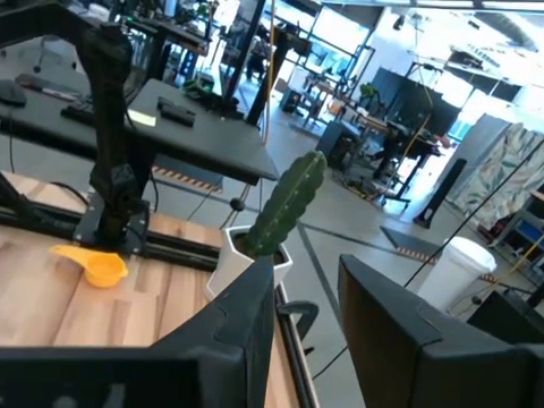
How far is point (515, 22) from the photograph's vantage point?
471.0cm

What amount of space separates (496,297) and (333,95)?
3.964 metres

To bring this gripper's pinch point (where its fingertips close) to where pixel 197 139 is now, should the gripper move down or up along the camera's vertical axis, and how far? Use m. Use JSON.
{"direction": "up", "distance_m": 0.206}

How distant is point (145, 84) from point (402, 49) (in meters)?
4.992

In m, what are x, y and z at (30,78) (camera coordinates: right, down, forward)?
(-0.716, -0.371, 1.084)

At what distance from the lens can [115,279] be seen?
65.0 centimetres

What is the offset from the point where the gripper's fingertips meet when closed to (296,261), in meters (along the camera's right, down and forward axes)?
(0.175, 0.419, 2.702)

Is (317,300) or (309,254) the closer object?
(317,300)

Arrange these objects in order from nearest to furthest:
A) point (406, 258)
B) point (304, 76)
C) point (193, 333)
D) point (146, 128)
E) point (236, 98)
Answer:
point (193, 333) → point (146, 128) → point (236, 98) → point (406, 258) → point (304, 76)

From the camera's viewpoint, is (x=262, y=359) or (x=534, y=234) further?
(x=534, y=234)

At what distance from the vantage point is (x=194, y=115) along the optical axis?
1223mm

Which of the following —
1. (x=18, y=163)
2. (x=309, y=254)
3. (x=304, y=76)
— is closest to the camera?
(x=18, y=163)

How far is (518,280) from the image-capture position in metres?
4.275

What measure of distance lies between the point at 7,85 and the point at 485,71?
19.358ft

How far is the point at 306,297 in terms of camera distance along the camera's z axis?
8.025 ft

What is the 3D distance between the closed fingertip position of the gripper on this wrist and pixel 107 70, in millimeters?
526

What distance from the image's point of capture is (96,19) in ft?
1.584

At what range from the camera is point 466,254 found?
8.636 ft

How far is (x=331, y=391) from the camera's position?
1822mm

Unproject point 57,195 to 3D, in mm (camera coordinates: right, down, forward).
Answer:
(-475, -19, 810)

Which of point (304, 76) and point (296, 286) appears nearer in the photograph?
point (296, 286)

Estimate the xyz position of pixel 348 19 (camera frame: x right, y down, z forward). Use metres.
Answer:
(1.116, -2.684, 5.331)

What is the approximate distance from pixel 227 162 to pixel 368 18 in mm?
5244

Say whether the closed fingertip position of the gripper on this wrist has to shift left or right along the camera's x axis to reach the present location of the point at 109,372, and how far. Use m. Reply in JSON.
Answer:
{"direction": "left", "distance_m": 0.027}

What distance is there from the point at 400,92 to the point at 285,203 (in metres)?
5.083

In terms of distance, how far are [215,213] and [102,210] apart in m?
2.090

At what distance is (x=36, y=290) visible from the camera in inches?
23.06
